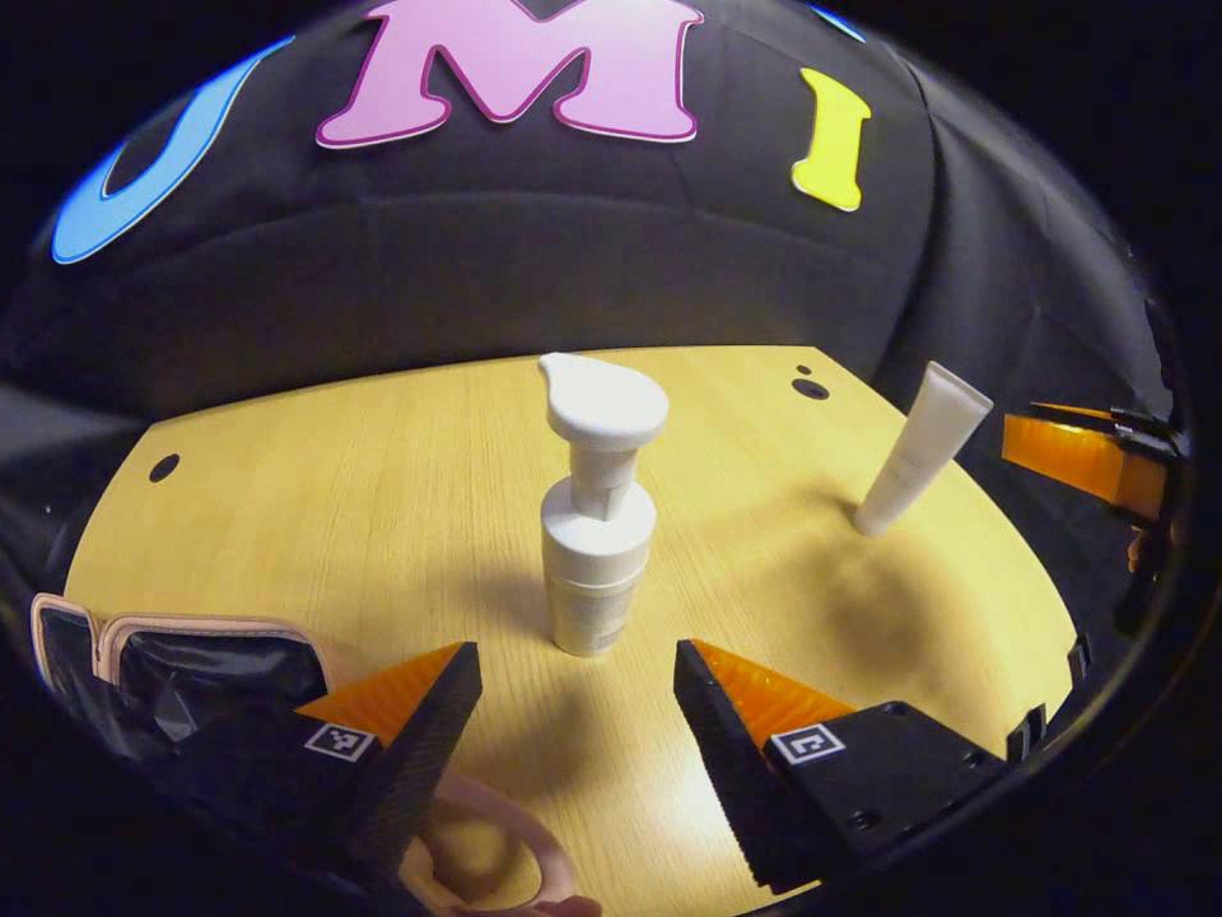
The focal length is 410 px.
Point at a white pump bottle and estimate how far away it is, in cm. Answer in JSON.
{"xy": [607, 399], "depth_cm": 11.6}
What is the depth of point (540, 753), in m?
0.18
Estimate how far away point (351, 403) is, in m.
0.41
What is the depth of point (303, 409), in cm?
40.1
